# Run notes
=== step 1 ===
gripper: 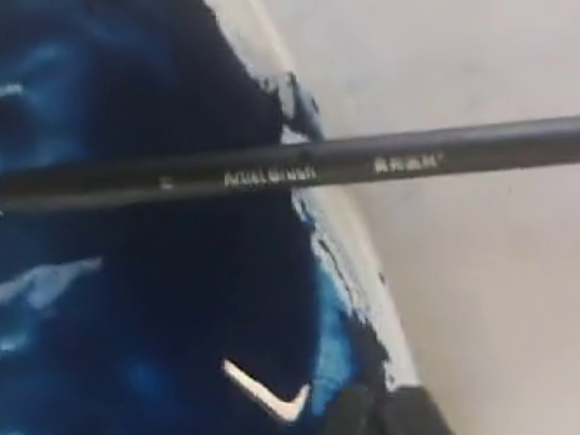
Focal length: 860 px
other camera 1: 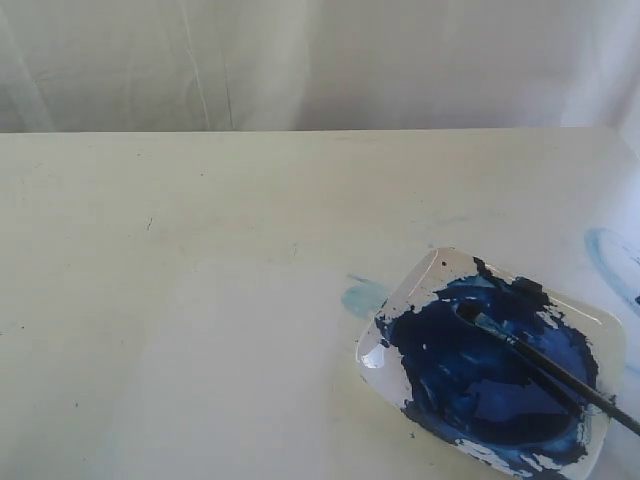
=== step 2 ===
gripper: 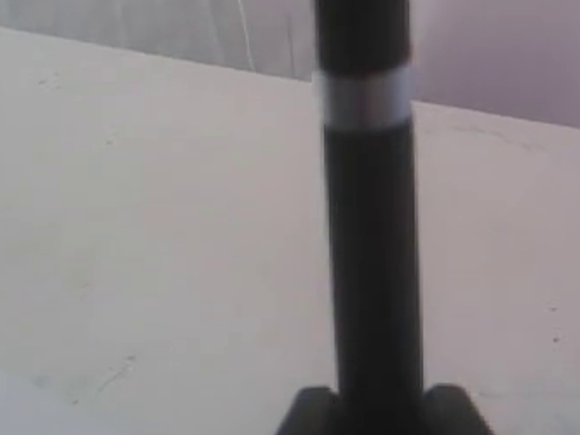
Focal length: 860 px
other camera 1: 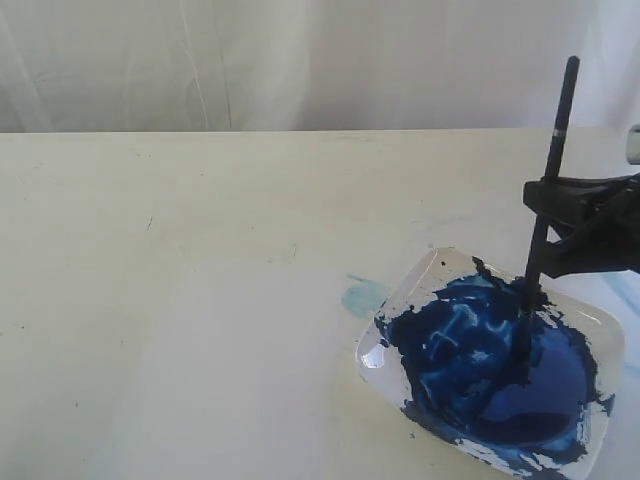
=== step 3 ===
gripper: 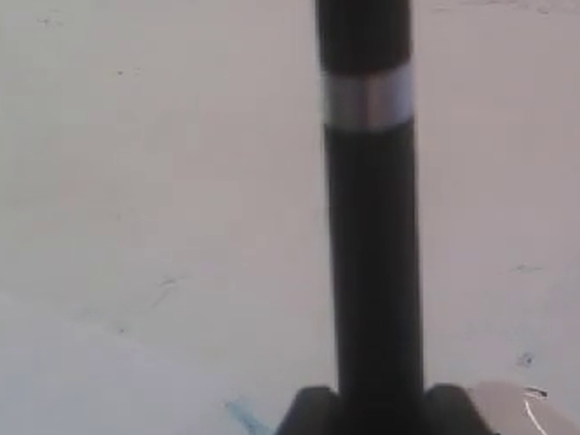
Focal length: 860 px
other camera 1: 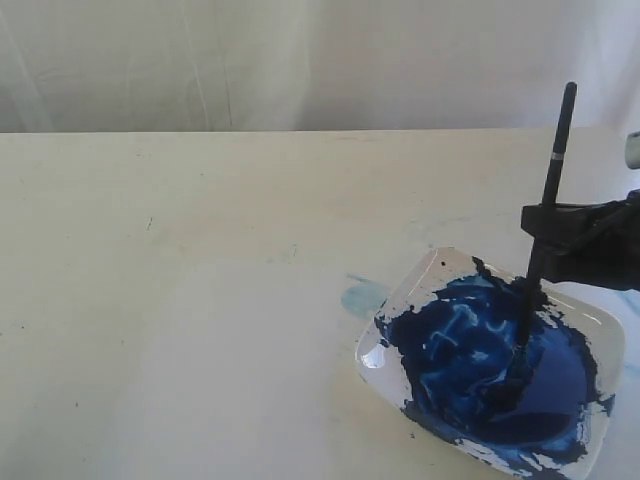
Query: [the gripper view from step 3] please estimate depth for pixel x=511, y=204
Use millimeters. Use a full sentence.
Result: The distance between the camera and pixel x=511, y=204 comes out to 428 millimeters.
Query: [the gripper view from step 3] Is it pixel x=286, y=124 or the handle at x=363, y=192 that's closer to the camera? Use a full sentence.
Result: Of pixel x=286, y=124 and the handle at x=363, y=192, the camera is closer to the handle at x=363, y=192.
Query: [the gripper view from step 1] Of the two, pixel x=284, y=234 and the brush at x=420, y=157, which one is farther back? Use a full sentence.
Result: Checking pixel x=284, y=234 against the brush at x=420, y=157, the farther from the camera turns out to be pixel x=284, y=234.
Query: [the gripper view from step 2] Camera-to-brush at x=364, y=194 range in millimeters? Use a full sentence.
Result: The estimated depth of the brush at x=364, y=194 from the camera is 91 millimeters.
